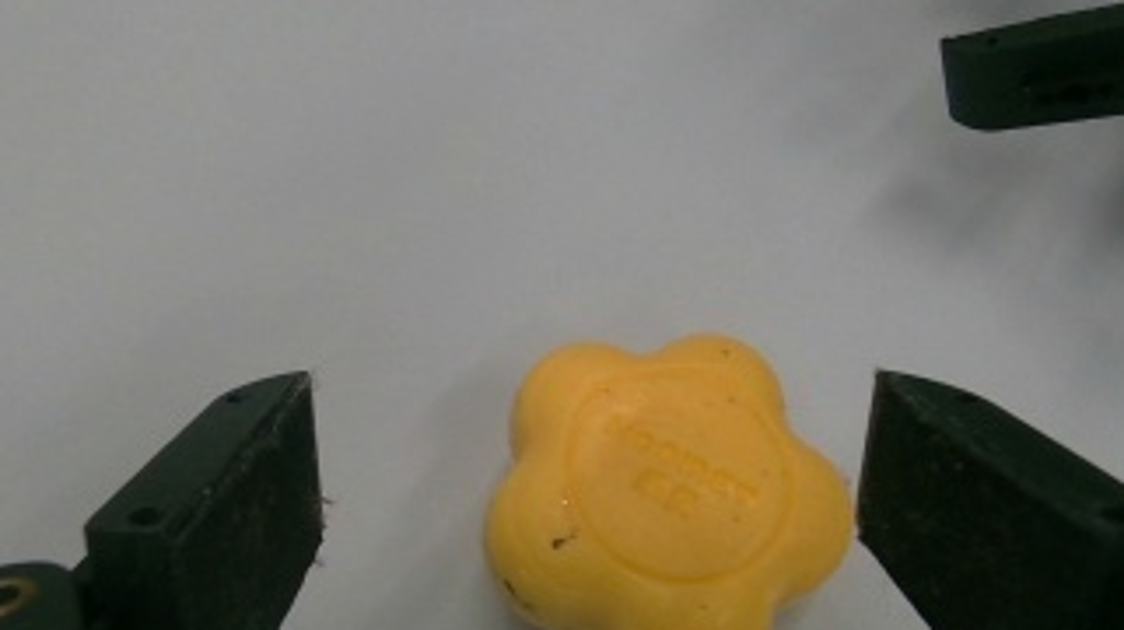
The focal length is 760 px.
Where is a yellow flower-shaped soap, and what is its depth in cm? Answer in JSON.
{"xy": [667, 509], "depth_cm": 12.5}
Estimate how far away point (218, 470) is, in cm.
7.4
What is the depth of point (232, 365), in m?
0.172
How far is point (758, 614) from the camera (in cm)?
12.1
